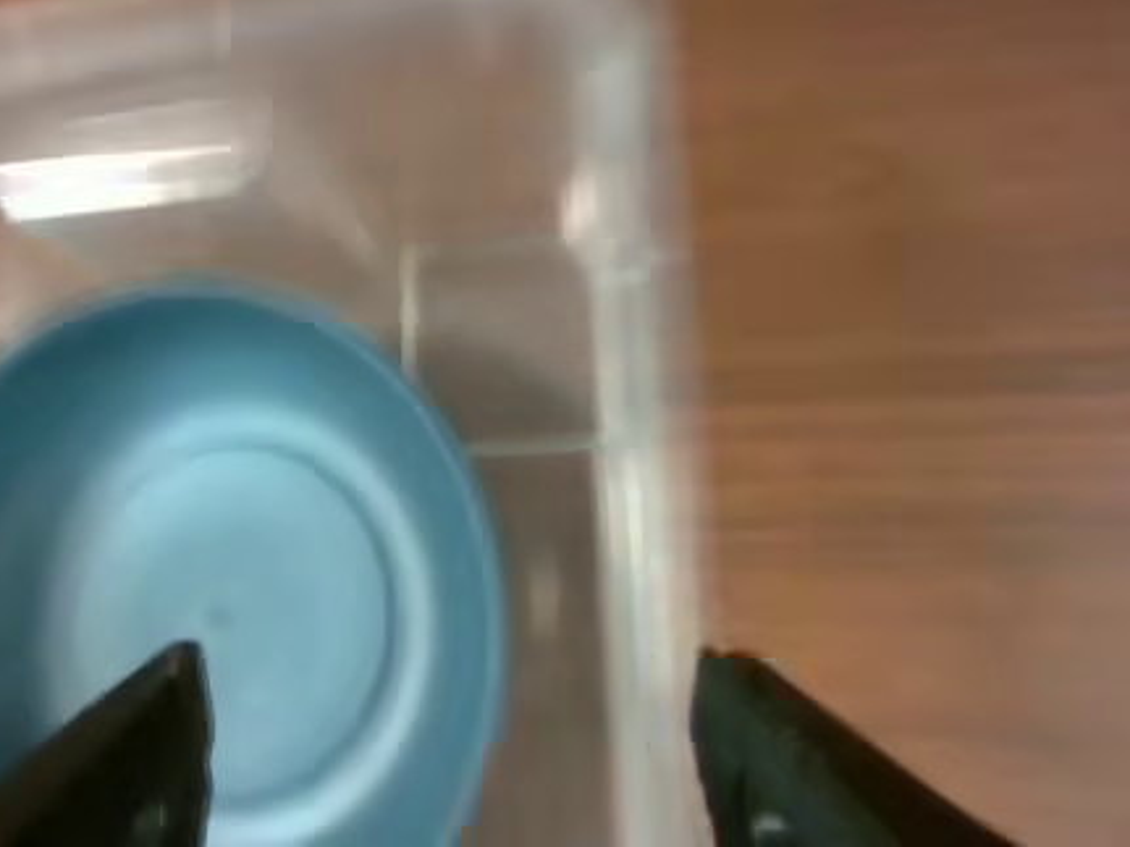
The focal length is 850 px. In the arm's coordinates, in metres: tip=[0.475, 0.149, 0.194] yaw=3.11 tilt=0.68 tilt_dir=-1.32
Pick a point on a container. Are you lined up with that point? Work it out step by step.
Container: pixel (352, 127)
Going straight down, the gripper lands at: (605, 603)
Error right in the image ≈ -0.093 m
Error up in the image ≈ 0.179 m
Image right, in the arm's axes = (cos(yaw), sin(yaw)) = (cos(3.11), sin(3.11)) = (-1.000, 0.032)
Image up, in the arm's axes = (-sin(yaw), cos(yaw)) = (-0.032, -1.000)
Move = error right * image right + error up * image up = -0.093 * (-1.000, 0.032) + 0.179 * (-0.032, -1.000) = (0.087, -0.182) m
New position = tip + move = (0.475, 0.149) + (0.087, -0.182) = (0.562, -0.033) m
Length of the move = sqrt(0.087^2 + (-0.182)^2) = 0.202 m
Lined up (within 0.02 m)? 0.202 >= 0.02, so no
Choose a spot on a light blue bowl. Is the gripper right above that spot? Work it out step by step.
Light blue bowl: pixel (195, 478)
Going straight down, the gripper lands at: (605, 603)
Error right in the image ≈ -0.144 m
Error up in the image ≈ 0.042 m
Image right, in the arm's axes = (cos(yaw), sin(yaw)) = (cos(3.11), sin(3.11)) = (-1.000, 0.032)
Image up, in the arm's axes = (-sin(yaw), cos(yaw)) = (-0.032, -1.000)
Move = error right * image right + error up * image up = -0.144 * (-1.000, 0.032) + 0.042 * (-0.032, -1.000) = (0.143, -0.047) m
New position = tip + move = (0.475, 0.149) + (0.143, -0.047) = (0.618, 0.102) m
Length of the move = sqrt(0.143^2 + (-0.047)^2) = 0.151 m
Lined up (within 0.02 m)? 0.151 >= 0.02, so no
